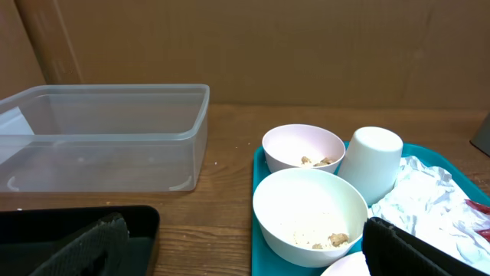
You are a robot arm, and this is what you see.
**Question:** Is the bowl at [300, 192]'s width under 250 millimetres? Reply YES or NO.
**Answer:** YES

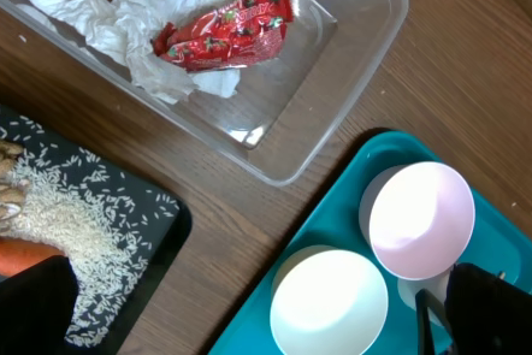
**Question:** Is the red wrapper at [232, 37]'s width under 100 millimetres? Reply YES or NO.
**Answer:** YES

